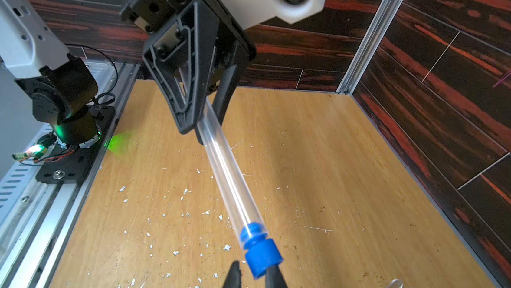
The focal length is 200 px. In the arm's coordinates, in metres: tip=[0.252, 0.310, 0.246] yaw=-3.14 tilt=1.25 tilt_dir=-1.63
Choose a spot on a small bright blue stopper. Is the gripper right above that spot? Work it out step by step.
Small bright blue stopper: at (260, 255)
Going straight down, the gripper lands at: (247, 276)
Offset right in the picture ≈ 0.005 m
Offset up in the picture ≈ 0.008 m
Picture right, in the arm's axes = (cos(yaw), sin(yaw)) = (cos(-3.14), sin(-3.14)) = (-1.000, -0.002)
Picture up, in the arm's axes = (-sin(yaw), cos(yaw)) = (0.002, -1.000)
Move = offset right × picture right + offset up × picture up = 0.005 × (-1.000, -0.002) + 0.008 × (0.002, -1.000) = (-0.005, -0.008) m
New position = tip + move = (0.252, 0.310) + (-0.005, -0.008) = (0.247, 0.302) m
Distance to move = √((-0.005)² + (-0.008)²) = 0.009 m
Lined up (within 0.02 m)? 0.009 < 0.02, so yes
